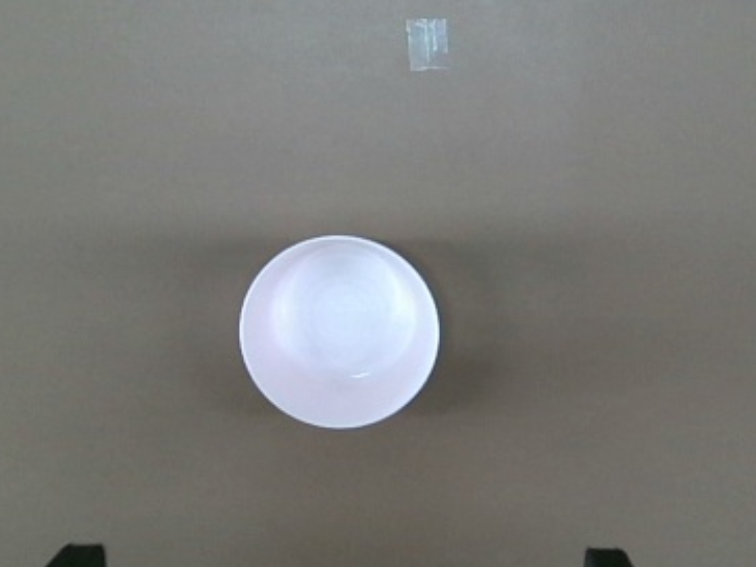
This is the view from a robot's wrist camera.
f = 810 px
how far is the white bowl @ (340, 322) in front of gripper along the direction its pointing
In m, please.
0.362 meters
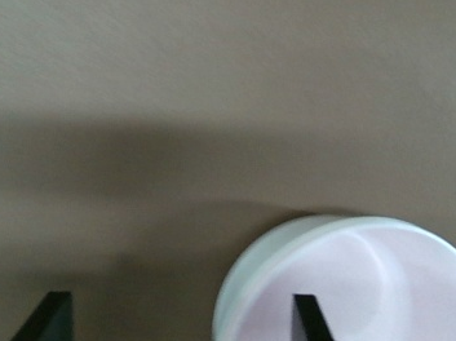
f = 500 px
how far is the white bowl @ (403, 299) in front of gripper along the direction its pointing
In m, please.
0.066 meters
